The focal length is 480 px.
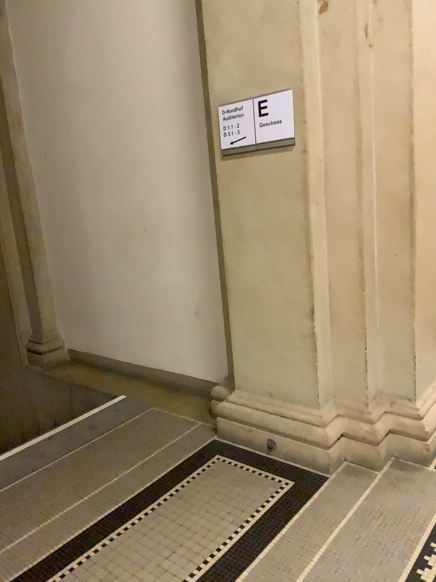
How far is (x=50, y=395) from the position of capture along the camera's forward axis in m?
4.33

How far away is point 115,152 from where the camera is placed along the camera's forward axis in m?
3.46

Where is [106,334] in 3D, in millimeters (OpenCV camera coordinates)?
(-916, 412, 4004)

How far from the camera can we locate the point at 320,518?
205 centimetres

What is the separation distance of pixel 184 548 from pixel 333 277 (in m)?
1.39

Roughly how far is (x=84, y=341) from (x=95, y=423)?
4.21 feet

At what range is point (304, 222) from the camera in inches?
90.1

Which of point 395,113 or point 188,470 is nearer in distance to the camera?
point 395,113

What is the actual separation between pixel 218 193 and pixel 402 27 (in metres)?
1.13

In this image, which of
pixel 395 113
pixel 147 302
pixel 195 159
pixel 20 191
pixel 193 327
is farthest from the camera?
pixel 20 191

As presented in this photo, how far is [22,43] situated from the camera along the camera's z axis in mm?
3854

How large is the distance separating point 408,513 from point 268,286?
46.6 inches

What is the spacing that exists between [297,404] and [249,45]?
179cm

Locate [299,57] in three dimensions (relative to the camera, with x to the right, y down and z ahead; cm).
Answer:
(36, -100, 212)

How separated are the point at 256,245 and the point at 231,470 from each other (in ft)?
3.79

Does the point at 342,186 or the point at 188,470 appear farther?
the point at 188,470

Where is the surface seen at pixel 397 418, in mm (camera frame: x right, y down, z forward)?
(911, 674, 2434)

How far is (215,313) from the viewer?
3.18m

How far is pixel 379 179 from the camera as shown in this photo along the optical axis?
225 centimetres

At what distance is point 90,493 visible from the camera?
2363 mm

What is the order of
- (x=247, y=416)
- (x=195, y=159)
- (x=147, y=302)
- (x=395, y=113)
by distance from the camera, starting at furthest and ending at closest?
(x=147, y=302)
(x=195, y=159)
(x=247, y=416)
(x=395, y=113)

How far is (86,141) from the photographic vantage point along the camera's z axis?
3641 mm
